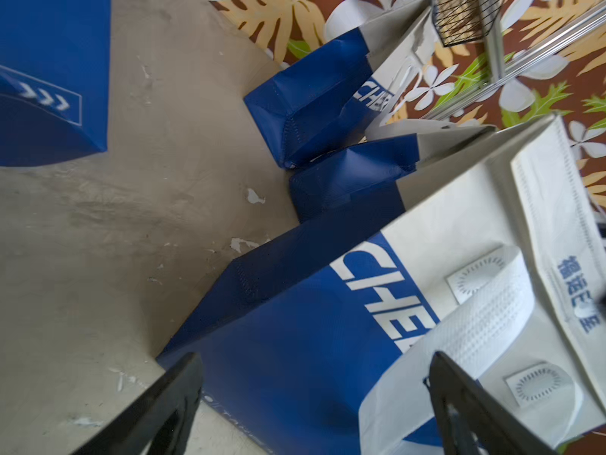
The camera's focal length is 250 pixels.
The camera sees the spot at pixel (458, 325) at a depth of 12.1 cm.
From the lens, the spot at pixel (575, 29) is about 58.1 cm away.
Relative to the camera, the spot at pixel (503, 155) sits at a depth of 10.4 cm.
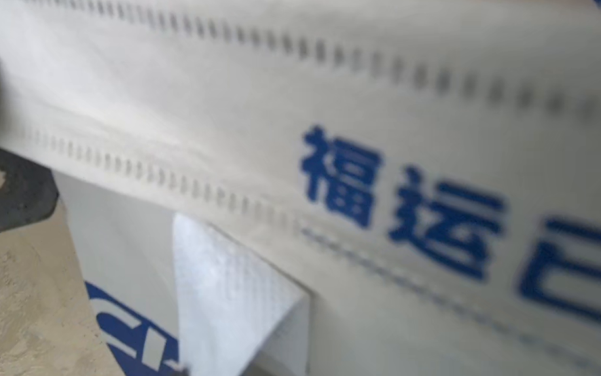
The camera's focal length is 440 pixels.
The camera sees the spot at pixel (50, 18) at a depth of 6.5 cm.
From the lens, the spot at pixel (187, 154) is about 7.1 cm away.
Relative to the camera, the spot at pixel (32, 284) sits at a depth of 34.0 cm.
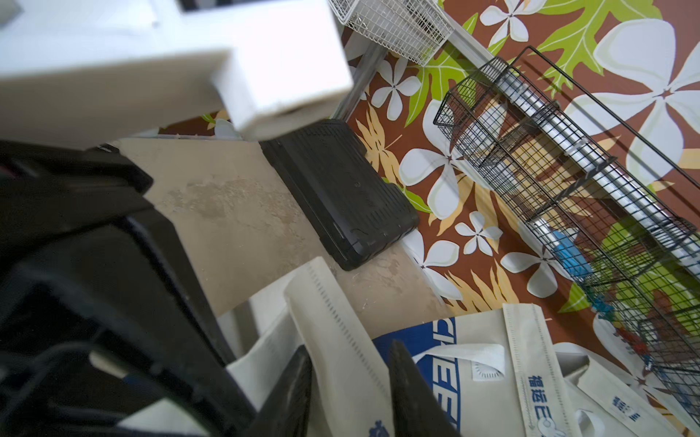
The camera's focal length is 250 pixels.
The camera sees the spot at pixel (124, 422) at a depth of 7.0 cm.
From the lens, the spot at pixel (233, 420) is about 7.1 cm away.
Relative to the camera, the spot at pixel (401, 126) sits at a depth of 64.3 cm.
